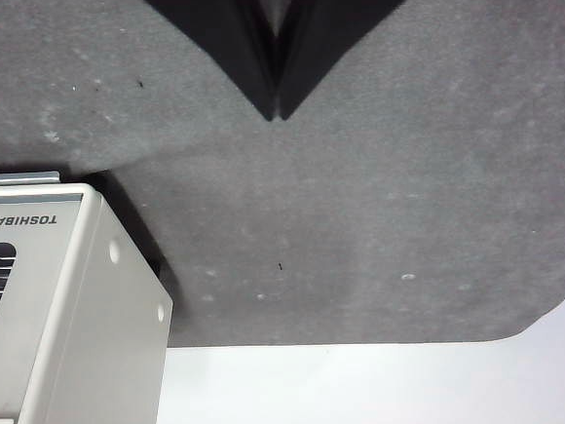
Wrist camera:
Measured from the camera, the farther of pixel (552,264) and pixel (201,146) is pixel (552,264).
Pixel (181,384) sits 0.681 meters from the camera.
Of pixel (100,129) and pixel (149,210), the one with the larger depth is pixel (149,210).
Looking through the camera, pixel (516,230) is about 0.411 meters away.
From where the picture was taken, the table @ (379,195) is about 0.363 meters away.
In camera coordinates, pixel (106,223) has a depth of 0.311 meters.
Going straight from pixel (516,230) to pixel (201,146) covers 0.295 meters.
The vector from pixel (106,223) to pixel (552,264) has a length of 0.440 meters.
